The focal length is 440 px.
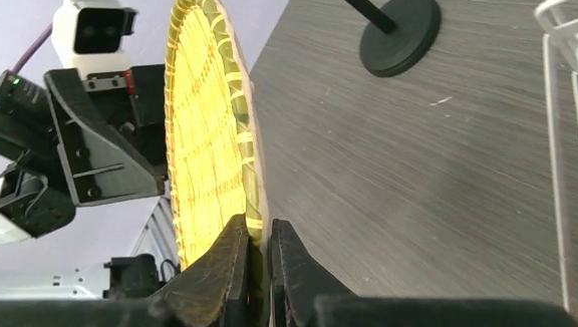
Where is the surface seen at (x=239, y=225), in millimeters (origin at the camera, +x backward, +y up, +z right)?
(-126, -18, -15)

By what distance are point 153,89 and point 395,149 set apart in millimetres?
269

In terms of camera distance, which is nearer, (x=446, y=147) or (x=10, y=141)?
(x=10, y=141)

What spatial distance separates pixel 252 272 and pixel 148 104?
0.979 ft

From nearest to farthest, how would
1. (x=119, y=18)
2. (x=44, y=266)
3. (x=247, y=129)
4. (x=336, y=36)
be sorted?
(x=247, y=129), (x=119, y=18), (x=336, y=36), (x=44, y=266)

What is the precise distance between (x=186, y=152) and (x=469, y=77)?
0.331m

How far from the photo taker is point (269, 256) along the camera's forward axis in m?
0.101

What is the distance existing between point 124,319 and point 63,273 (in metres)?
0.620

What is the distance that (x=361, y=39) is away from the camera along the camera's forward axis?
1.886 ft

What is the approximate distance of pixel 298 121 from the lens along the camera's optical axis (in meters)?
0.647

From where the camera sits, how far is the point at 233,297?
78mm

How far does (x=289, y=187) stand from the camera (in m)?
0.609

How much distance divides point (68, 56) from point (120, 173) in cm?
12.1

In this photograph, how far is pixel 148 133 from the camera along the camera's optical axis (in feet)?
1.200

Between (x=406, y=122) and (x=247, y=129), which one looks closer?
(x=247, y=129)

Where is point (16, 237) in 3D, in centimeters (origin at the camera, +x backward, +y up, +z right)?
(-43.3, -7.6, -28.3)

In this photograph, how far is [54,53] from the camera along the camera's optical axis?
69.9 cm

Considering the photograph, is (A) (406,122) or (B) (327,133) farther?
(B) (327,133)

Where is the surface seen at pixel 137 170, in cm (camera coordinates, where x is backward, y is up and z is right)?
(-28.0, -0.4, -9.9)

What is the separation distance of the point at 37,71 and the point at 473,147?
665 millimetres

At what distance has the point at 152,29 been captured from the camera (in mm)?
761

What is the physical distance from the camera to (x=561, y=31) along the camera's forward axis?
28.0cm

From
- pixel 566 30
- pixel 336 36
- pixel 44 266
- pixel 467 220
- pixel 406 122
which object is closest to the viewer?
pixel 566 30
